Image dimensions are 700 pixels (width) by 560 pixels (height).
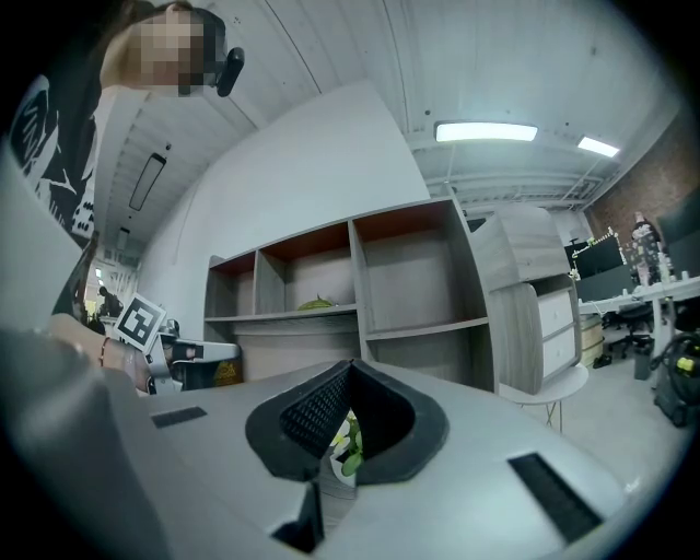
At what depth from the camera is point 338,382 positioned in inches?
3.54

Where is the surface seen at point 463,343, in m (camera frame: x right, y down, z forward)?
(0.289, 0.166, 0.363)

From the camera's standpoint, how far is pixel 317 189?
2.098 feet

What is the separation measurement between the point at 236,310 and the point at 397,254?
684 millimetres

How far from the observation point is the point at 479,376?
11.33 inches

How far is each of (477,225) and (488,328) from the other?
131.64 inches

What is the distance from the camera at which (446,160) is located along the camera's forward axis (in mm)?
1654

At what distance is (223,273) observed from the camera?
0.615 metres

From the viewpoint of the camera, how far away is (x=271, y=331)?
0.534 m

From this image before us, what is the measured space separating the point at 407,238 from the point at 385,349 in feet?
1.056

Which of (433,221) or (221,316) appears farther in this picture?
(221,316)

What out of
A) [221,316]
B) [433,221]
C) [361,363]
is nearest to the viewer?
[361,363]

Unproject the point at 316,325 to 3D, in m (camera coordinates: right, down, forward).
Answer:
(-0.104, 0.139, 0.485)

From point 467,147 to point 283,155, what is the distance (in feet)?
7.067

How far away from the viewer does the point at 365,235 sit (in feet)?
1.541

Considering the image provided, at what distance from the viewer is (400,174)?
539 mm

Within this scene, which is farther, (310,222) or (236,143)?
(236,143)
